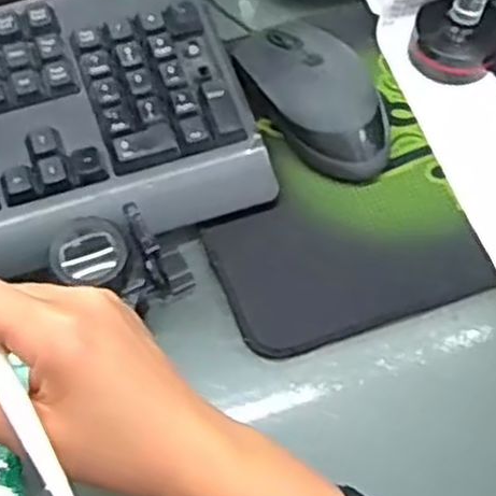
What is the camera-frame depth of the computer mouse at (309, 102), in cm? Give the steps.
Edge pixels: (254, 31), (379, 175)
Actual size across the line of sight ≈ 10.8 cm
Size in the image = √((379 − 254)² + (175 − 31)²) = 191 px
Focal length ≈ 810 px
Distance = focal length × actual size ÷ size in the image = 810 × 10.8 ÷ 191 = 45.8 cm
